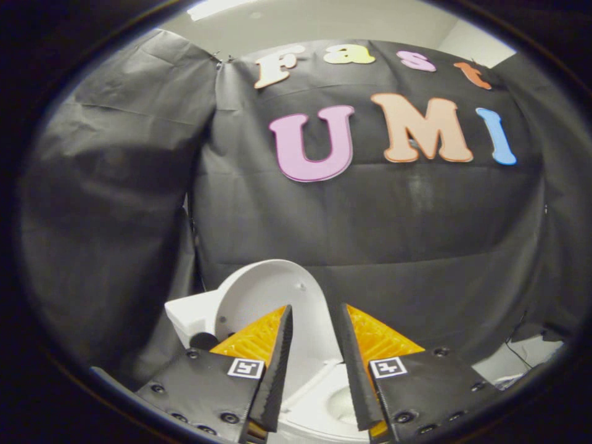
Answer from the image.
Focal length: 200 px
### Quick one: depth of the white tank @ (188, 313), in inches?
approx. 10.8 inches

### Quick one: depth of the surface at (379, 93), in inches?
approx. 20.7 inches

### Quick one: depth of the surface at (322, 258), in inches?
approx. 25.0 inches

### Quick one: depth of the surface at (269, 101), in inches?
approx. 26.6 inches

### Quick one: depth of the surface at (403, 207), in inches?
approx. 21.7 inches

